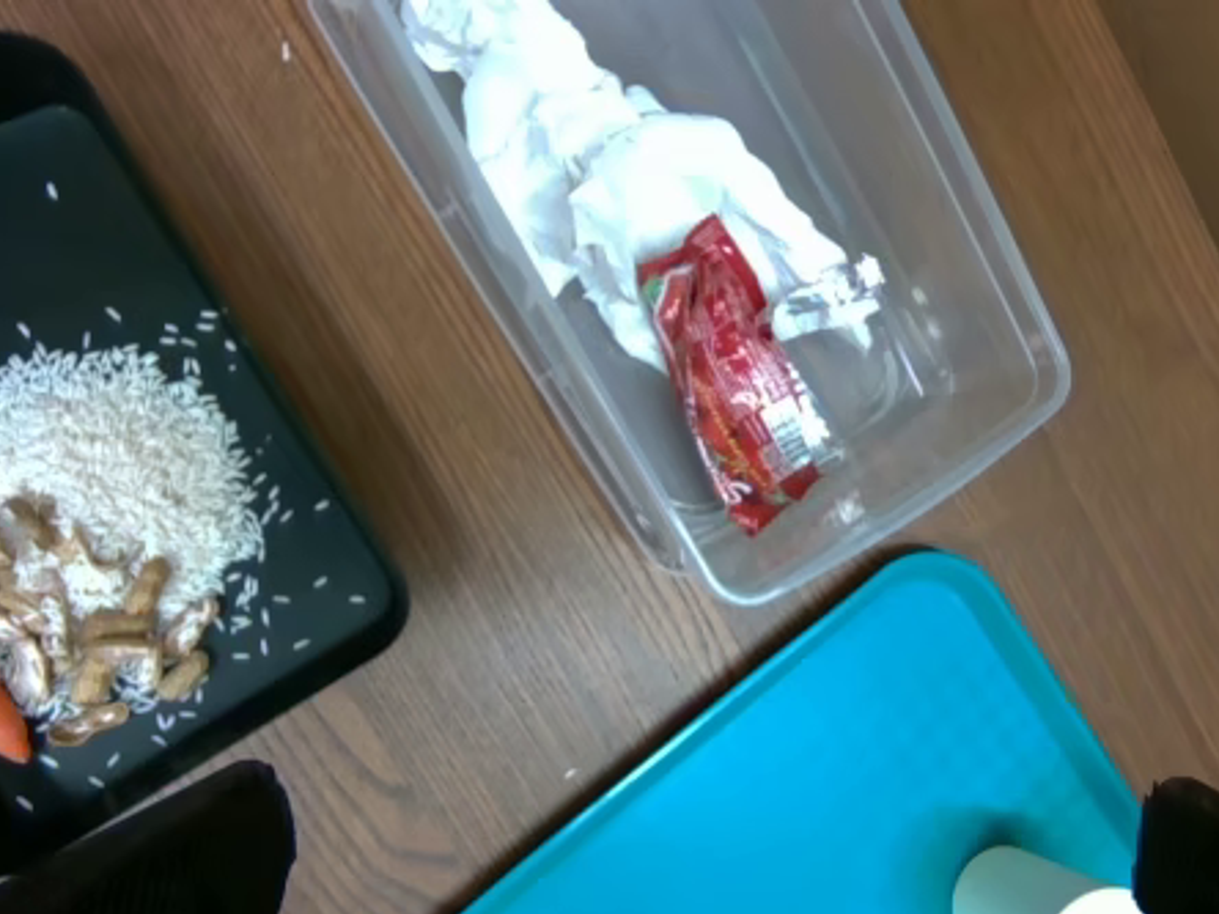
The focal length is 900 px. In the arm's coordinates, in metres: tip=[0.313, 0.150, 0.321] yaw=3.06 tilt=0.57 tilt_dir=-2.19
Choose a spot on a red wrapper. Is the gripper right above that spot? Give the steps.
Red wrapper: at (759, 426)
Going straight down, the gripper lands at: (488, 585)
Error right in the image ≈ 0.111 m
Error up in the image ≈ 0.073 m
Image right, in the arm's axes = (cos(yaw), sin(yaw)) = (cos(3.06), sin(3.06)) = (-0.997, 0.082)
Image up, in the arm's axes = (-sin(yaw), cos(yaw)) = (-0.082, -0.997)
Move = error right * image right + error up * image up = 0.111 * (-0.997, 0.082) + 0.073 * (-0.082, -0.997) = (-0.117, -0.064) m
Goal = tip + move = (0.313, 0.150) + (-0.117, -0.064) = (0.196, 0.086) m
Distance to move = sqrt((-0.117)^2 + (-0.064)^2) = 0.133 m
Lined up (within 0.02 m)? 0.133 >= 0.02, so no
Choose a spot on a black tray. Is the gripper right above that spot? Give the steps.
Black tray: at (45, 229)
Going straight down, the gripper lands at: (488, 585)
Error right in the image ≈ -0.177 m
Error up in the image ≈ 0.145 m
Image right, in the arm's axes = (cos(yaw), sin(yaw)) = (cos(3.06), sin(3.06)) = (-0.997, 0.082)
Image up, in the arm's axes = (-sin(yaw), cos(yaw)) = (-0.082, -0.997)
Move = error right * image right + error up * image up = -0.177 * (-0.997, 0.082) + 0.145 * (-0.082, -0.997) = (0.165, -0.159) m
Goal = tip + move = (0.313, 0.150) + (0.165, -0.159) = (0.478, -0.009) m
Distance to move = sqrt(0.165^2 + (-0.159)^2) = 0.229 m
Lined up (within 0.02 m)? 0.229 >= 0.02, so no
